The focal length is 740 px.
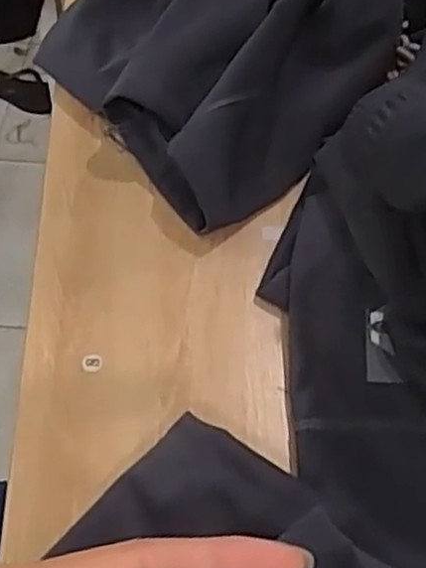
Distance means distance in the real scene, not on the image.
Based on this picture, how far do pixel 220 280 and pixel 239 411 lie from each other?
0.085 m

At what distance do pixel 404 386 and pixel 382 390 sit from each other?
1.2cm

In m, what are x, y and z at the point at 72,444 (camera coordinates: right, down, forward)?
(-0.074, 0.084, 0.394)

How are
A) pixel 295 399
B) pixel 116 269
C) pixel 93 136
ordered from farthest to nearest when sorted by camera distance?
pixel 93 136 → pixel 116 269 → pixel 295 399

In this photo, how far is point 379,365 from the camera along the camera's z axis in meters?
0.411

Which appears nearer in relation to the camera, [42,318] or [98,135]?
[42,318]

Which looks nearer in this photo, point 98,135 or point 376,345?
point 376,345

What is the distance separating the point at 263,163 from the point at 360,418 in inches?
7.05

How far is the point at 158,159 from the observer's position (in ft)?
1.595

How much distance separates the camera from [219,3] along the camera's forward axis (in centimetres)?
51.1

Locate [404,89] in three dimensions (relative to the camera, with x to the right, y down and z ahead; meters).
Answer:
(0.097, -0.099, 0.375)

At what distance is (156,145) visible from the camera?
48.5cm

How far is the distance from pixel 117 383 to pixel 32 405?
1.87 inches

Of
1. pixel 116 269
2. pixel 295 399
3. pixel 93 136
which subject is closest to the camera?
pixel 295 399

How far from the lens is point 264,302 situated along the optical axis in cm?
44.1

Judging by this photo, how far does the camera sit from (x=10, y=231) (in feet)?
4.792

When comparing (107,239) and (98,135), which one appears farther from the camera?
(98,135)

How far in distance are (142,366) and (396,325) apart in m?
0.139

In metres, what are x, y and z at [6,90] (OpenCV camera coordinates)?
(-0.477, -0.446, 1.654)

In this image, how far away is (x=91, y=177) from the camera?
0.496 metres

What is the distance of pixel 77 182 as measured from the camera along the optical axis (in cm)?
49.1

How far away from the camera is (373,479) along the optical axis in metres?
0.379

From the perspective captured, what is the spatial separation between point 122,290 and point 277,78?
18.9 cm
